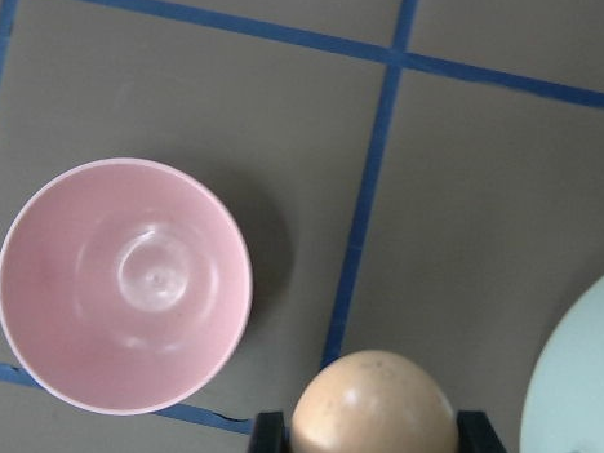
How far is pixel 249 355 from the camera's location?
0.364 metres

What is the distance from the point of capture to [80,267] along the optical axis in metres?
0.349

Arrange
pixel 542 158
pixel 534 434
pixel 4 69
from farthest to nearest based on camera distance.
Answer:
pixel 4 69 → pixel 542 158 → pixel 534 434

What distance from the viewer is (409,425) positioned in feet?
0.468

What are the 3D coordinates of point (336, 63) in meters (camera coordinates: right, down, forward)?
(0.021, -0.097, 0.357)

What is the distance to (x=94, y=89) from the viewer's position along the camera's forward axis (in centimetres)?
36.8

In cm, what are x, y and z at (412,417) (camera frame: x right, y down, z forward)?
(2.7, 4.7, 14.4)

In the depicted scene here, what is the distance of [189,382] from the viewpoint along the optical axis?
1.078 feet

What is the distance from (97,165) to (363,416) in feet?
0.712

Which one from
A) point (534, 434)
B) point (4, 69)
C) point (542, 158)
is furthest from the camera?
point (4, 69)

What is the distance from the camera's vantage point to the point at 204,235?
0.347m

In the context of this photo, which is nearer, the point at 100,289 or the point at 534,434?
the point at 534,434

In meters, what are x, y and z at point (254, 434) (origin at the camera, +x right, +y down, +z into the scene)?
(-0.011, 0.050, 0.144)

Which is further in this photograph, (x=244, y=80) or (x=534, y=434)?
(x=244, y=80)

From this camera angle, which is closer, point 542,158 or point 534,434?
point 534,434

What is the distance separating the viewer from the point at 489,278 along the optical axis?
353 mm

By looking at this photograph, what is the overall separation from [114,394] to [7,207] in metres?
0.139

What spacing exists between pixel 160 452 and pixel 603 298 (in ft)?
0.903

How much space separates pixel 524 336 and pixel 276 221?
0.164m

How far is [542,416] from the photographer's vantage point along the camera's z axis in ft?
1.036

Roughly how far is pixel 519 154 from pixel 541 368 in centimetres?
12.6

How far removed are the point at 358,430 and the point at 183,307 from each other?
23.0 cm

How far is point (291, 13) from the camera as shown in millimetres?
358
